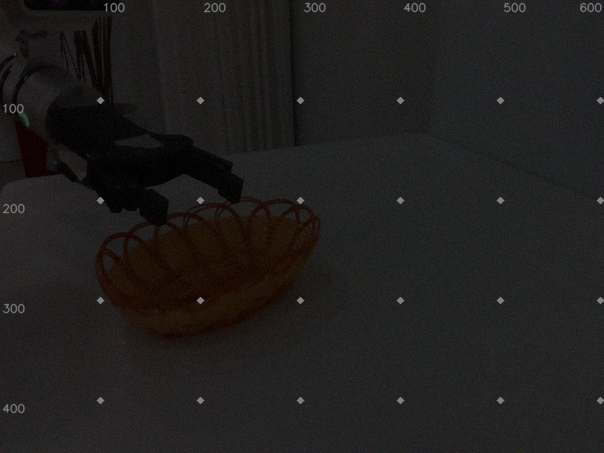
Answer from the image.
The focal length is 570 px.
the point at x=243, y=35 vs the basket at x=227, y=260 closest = the basket at x=227, y=260
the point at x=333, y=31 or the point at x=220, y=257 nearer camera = the point at x=220, y=257
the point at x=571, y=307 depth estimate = 15.5 inches
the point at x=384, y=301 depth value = 16.0 inches
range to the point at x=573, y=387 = 12.4 inches
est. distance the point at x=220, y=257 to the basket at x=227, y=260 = 0.3 inches
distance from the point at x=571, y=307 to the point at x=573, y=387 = 3.6 inches
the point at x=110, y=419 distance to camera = 11.9 inches
